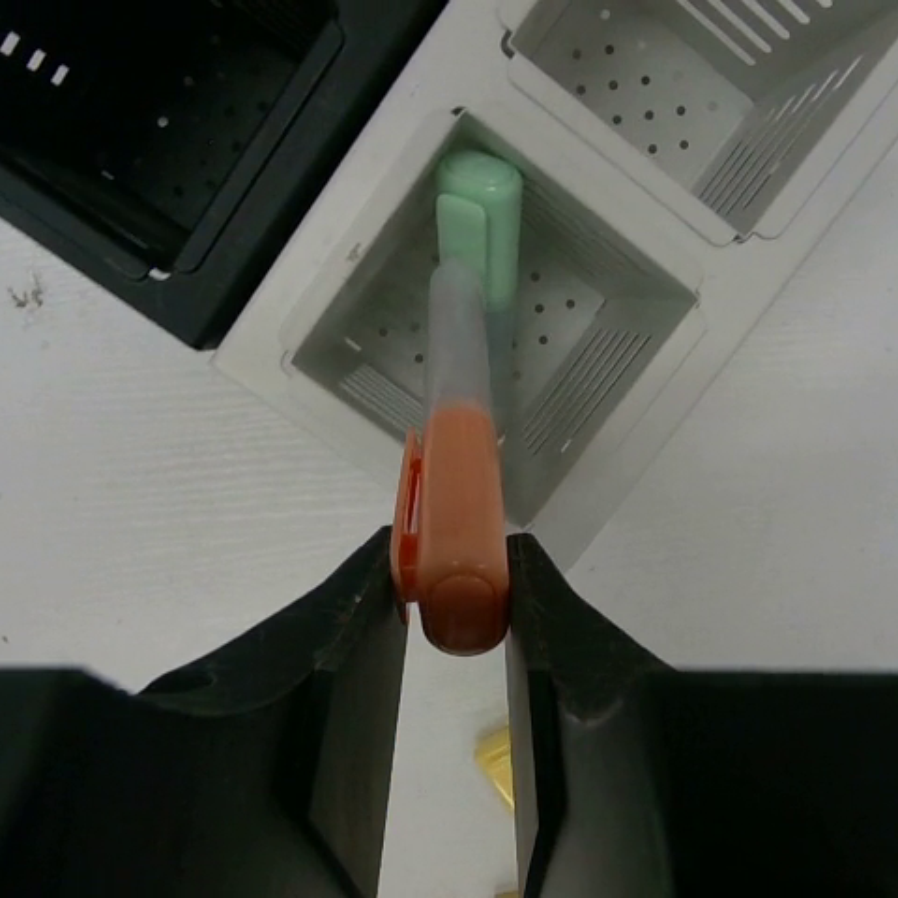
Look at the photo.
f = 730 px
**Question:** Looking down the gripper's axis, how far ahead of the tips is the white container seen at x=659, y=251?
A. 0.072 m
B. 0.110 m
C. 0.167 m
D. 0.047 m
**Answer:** A.

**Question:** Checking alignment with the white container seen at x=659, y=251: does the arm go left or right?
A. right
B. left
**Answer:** A.

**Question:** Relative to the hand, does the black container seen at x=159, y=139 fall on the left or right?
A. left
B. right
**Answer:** A.

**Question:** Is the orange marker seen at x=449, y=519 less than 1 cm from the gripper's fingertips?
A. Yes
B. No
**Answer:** B.

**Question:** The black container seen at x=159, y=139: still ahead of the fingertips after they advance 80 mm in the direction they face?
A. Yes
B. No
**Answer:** A.

